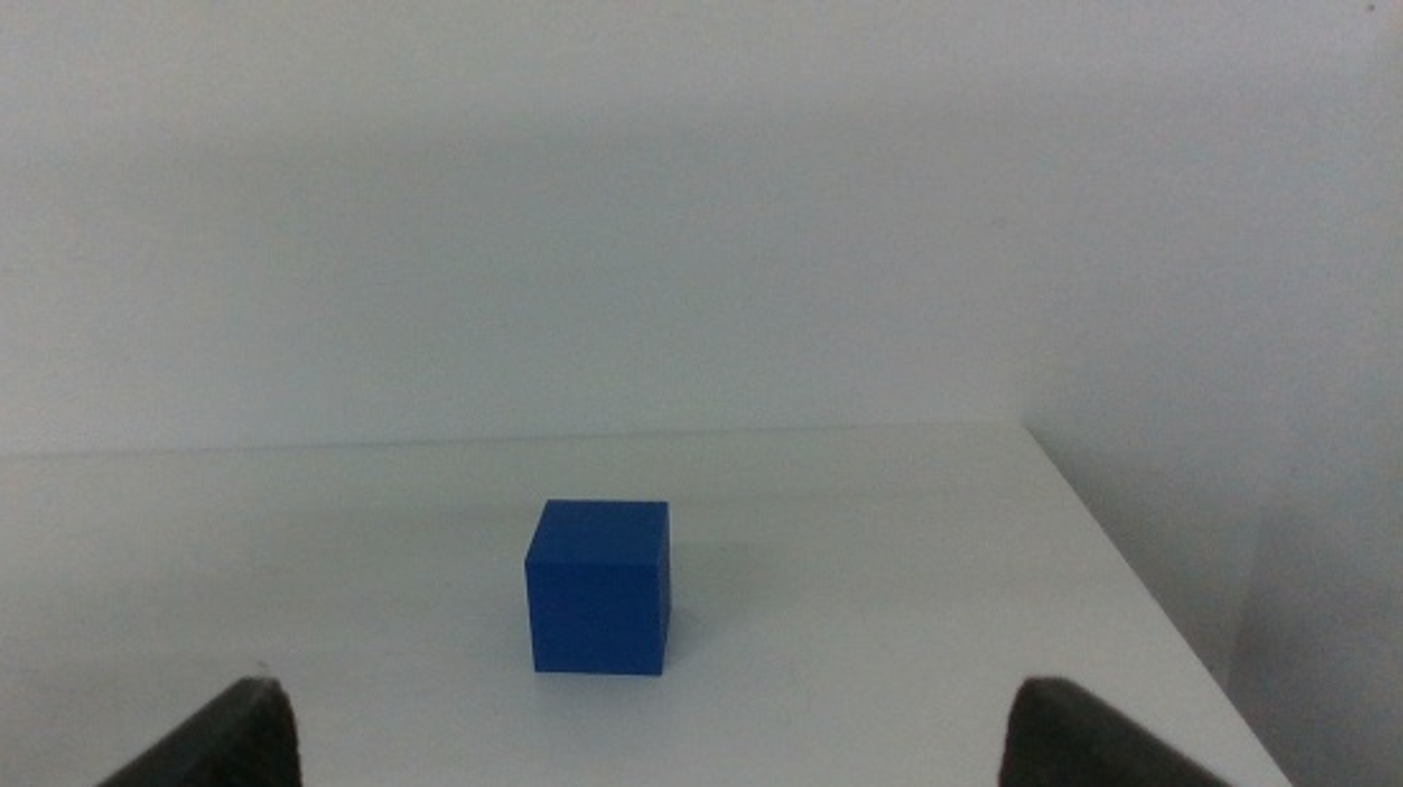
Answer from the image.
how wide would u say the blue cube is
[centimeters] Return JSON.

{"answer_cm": 5.2}

